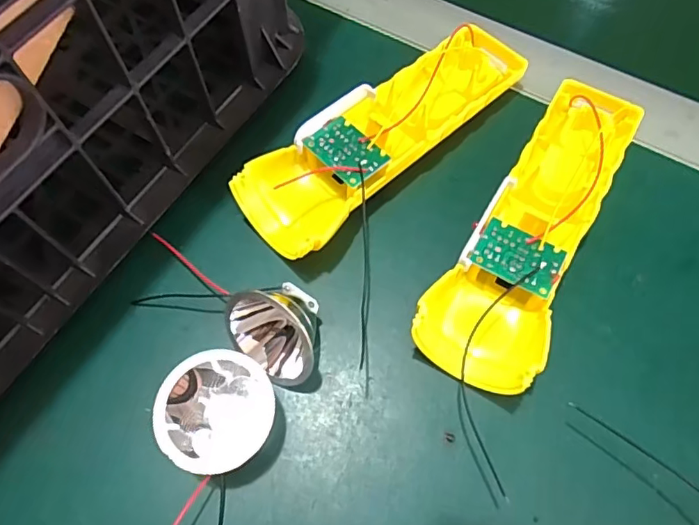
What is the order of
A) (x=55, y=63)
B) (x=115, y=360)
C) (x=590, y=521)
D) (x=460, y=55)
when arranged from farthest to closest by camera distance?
(x=460, y=55) → (x=115, y=360) → (x=590, y=521) → (x=55, y=63)

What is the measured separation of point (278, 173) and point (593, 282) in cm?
15.6

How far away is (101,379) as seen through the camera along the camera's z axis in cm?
23.4

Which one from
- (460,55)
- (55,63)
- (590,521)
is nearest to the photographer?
(55,63)

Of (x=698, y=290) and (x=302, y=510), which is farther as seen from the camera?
(x=698, y=290)

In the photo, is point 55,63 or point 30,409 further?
point 30,409

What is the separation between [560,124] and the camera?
0.878 ft

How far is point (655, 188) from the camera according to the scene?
0.264 metres

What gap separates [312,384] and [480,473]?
7.8 centimetres

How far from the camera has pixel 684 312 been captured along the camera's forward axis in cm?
24.0

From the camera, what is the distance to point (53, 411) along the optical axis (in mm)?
228

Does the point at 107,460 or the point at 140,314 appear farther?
the point at 140,314

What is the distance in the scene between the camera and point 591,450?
0.220 metres

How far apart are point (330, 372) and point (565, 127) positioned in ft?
0.551

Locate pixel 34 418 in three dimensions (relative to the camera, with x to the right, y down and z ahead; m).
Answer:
(-0.134, 0.066, 0.227)

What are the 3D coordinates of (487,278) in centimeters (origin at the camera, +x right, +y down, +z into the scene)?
(6.2, 0.7, 23.9)

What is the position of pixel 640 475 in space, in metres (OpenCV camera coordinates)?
(0.118, 0.086, 0.215)

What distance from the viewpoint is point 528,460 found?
0.716ft

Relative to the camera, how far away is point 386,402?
229 millimetres

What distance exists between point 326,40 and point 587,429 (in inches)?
9.60

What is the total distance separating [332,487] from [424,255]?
11.1 centimetres

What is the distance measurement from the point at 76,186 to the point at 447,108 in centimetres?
19.2

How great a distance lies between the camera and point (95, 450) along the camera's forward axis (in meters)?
0.223
